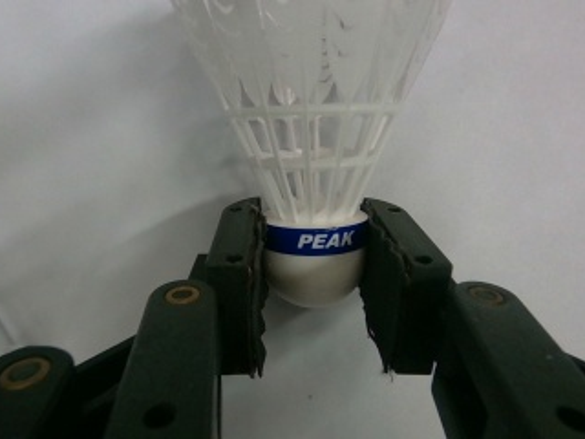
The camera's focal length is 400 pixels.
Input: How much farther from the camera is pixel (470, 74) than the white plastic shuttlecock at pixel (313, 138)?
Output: Approximately 4.7 centimetres
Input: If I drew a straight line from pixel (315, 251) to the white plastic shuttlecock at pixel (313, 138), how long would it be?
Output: Approximately 2.2 centimetres
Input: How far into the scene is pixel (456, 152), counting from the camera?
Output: Approximately 11.6 centimetres
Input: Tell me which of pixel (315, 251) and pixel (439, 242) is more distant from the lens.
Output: Pixel (439, 242)
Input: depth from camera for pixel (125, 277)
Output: Approximately 10.7 centimetres
